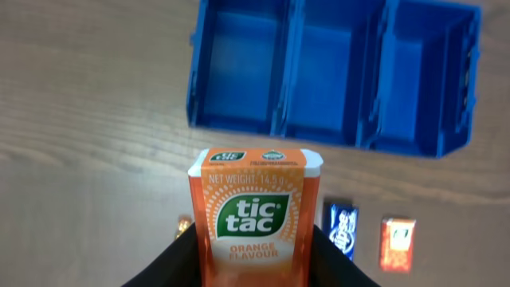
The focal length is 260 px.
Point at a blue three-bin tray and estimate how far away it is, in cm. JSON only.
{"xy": [335, 72], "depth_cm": 34.6}
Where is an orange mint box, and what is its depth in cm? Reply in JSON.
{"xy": [256, 215], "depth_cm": 7.2}
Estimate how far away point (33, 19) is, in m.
0.317
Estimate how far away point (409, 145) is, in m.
0.328
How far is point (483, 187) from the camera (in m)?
0.356
